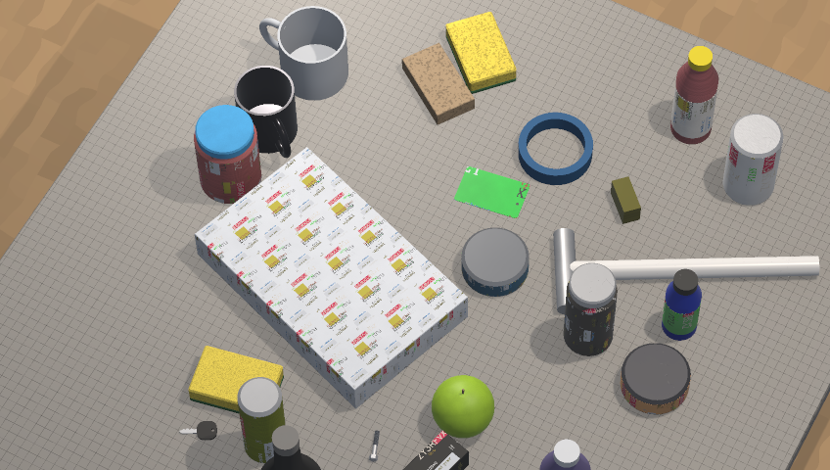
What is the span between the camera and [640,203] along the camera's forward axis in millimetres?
3601

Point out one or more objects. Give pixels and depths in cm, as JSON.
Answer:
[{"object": "box", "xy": [438, 83], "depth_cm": 366.8}, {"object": "card", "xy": [491, 192], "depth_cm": 361.1}]

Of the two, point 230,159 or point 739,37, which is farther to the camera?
point 739,37

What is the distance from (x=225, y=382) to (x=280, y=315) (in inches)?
4.19

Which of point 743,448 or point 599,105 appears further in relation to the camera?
point 599,105

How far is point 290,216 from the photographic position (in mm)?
3536

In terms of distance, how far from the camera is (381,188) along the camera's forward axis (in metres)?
3.617

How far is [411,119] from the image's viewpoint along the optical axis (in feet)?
12.038

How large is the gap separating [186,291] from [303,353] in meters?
0.180

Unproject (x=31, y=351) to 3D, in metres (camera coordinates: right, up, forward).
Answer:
(-0.477, -0.144, 3.504)

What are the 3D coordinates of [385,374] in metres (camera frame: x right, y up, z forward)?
(-0.037, -0.171, 3.450)

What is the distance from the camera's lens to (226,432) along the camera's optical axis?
3444mm

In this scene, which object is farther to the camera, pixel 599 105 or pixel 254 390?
pixel 599 105

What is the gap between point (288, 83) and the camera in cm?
360.8

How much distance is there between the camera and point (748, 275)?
3530 mm

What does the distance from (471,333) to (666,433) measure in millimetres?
275

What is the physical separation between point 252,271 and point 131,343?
176mm

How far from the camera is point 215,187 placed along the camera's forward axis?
357.2cm
